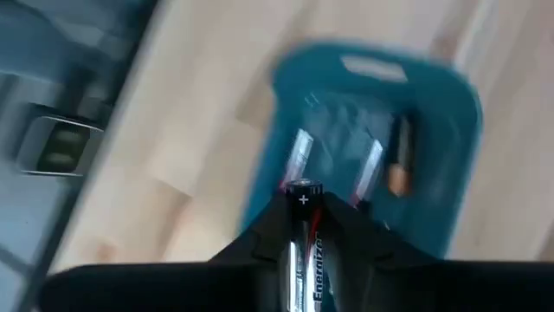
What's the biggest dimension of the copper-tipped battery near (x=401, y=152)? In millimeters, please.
I'd say 52 millimeters.
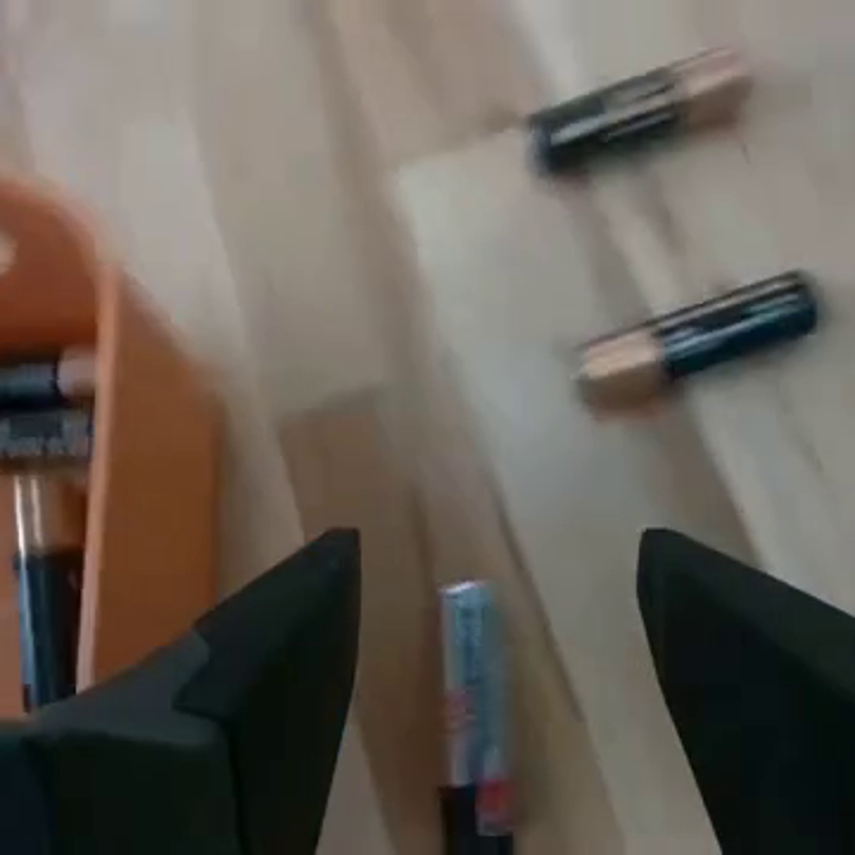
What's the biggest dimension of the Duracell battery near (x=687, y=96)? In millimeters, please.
I'd say 52 millimeters.
